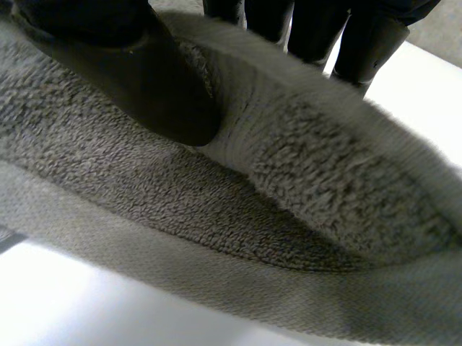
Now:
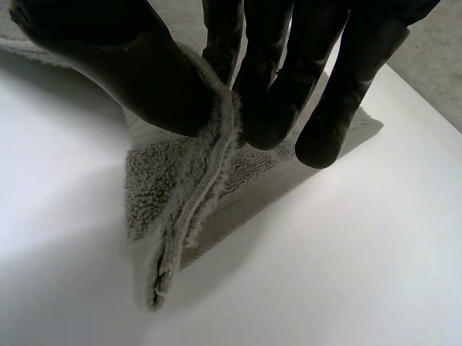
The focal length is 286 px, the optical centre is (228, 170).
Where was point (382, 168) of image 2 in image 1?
out of view
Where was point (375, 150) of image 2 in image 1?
out of view
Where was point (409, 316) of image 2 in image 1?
out of view
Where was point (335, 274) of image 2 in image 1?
out of view
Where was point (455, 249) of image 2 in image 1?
out of view
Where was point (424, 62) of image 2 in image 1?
out of view
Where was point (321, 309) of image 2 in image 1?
out of view
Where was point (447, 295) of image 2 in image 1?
out of view
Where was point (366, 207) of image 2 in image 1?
out of view
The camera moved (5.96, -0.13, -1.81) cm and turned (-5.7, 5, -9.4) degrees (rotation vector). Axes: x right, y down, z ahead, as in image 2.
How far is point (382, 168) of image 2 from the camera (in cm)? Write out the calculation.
Match in image 1: out of view, so can't triangulate
Depth by eye ≈ 30.6 cm
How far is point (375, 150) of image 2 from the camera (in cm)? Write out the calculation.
Match in image 1: out of view, so can't triangulate
Depth by eye ≈ 32.7 cm
